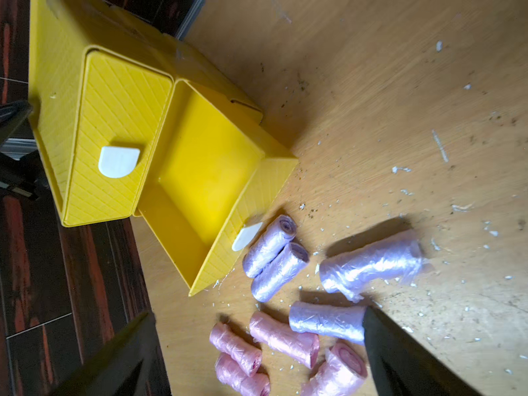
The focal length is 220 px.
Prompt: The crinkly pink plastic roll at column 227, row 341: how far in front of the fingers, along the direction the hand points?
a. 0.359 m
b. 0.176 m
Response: b

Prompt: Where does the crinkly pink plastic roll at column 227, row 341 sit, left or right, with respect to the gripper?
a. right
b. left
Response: b

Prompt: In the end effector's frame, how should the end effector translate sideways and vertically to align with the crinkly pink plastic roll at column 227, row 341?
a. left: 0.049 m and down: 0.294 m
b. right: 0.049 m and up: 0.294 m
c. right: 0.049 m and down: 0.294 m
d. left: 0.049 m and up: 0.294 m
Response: a

